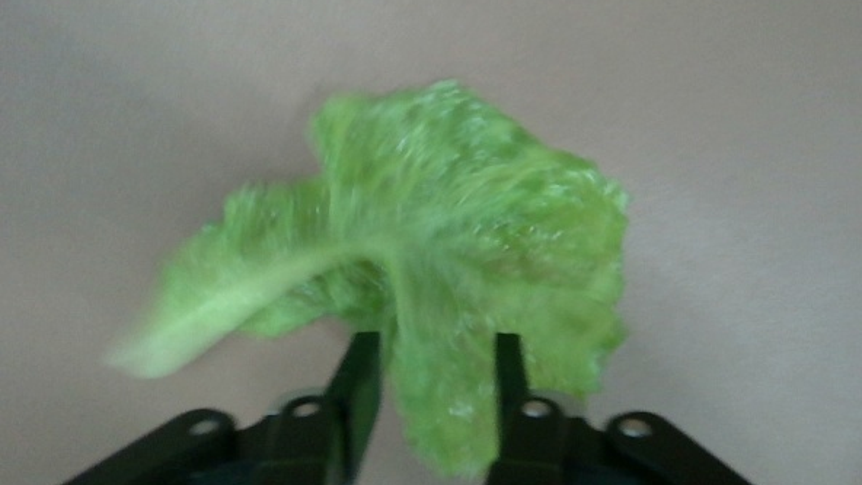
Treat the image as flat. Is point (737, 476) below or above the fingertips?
below
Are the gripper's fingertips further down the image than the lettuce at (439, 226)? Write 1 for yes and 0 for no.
1
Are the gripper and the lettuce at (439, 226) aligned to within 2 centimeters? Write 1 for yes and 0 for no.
0
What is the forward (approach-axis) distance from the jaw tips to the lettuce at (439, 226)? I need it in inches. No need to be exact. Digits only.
1
